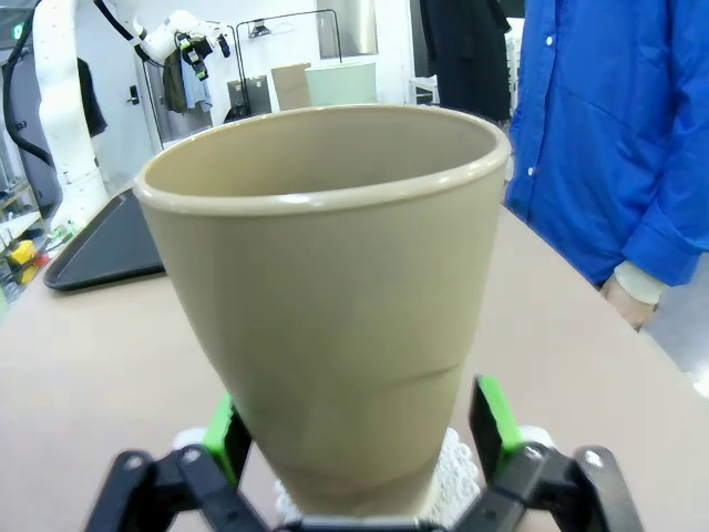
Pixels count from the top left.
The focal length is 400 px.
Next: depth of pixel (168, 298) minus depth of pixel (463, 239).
The gap is 26.5 cm.
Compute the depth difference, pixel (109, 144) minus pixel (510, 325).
It's 327.3 cm farther away.
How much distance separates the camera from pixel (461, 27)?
Estimated at 183.4 cm.
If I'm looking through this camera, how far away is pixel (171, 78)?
321.2 cm from the camera.
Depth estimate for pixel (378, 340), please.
I'd say 6.6 cm.
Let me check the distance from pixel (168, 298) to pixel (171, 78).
I get 381.8 cm.
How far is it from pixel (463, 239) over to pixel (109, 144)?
Just about 459.3 cm.
